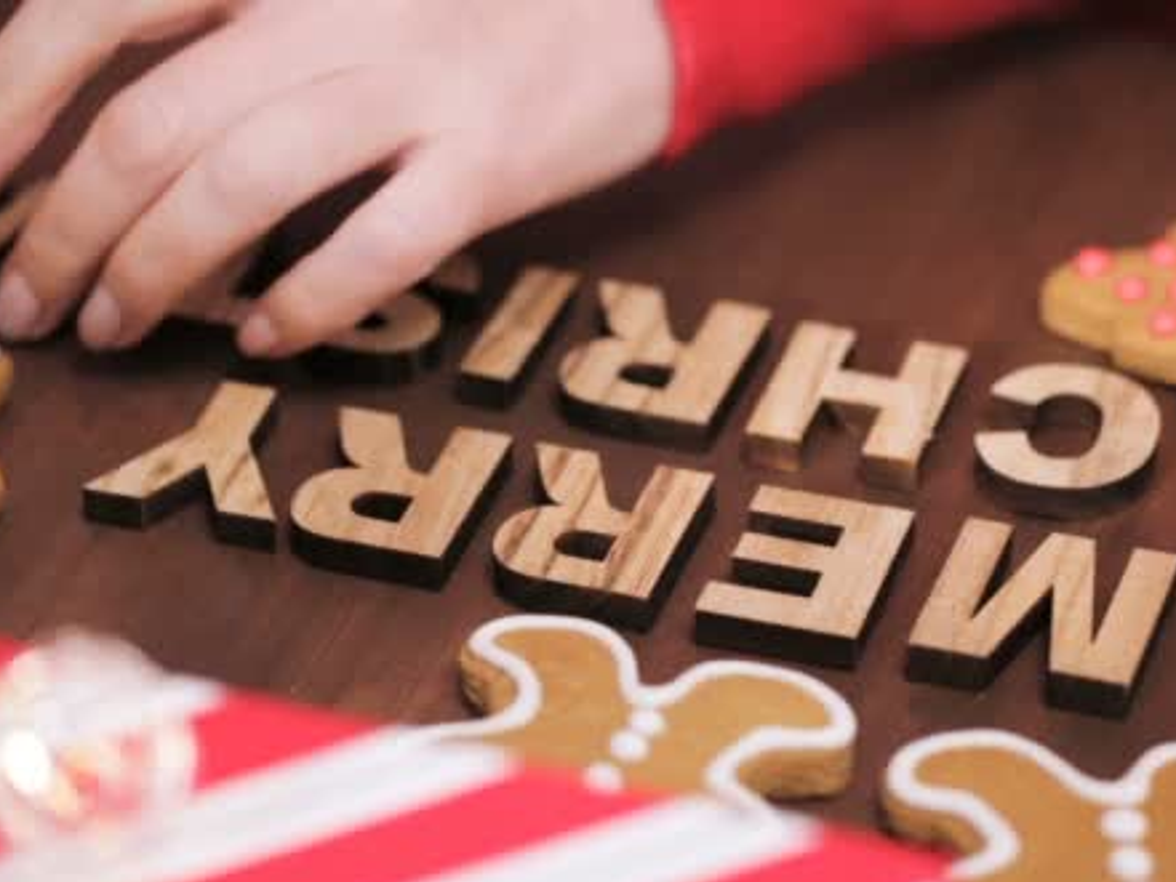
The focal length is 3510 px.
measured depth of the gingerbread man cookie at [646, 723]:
60.2 cm
